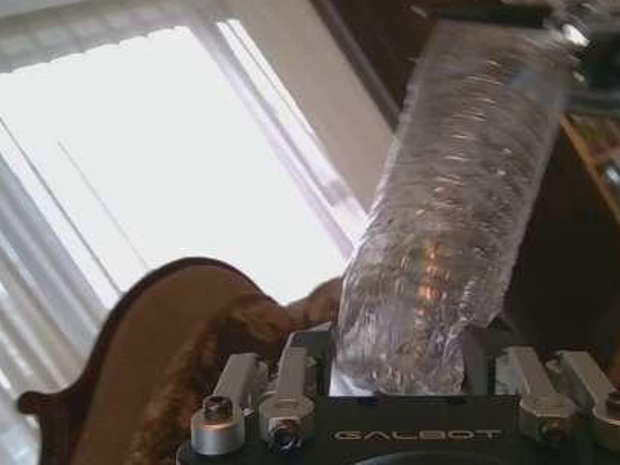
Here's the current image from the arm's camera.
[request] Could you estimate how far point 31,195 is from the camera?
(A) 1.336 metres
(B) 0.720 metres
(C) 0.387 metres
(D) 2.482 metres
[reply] D
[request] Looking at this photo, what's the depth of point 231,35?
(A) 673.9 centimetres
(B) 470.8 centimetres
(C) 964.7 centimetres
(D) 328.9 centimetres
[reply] D
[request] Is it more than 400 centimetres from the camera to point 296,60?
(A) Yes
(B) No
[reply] B
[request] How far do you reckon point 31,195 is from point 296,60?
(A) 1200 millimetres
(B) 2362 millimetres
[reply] A
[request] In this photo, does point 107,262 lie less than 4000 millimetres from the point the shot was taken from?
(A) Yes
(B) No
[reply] A
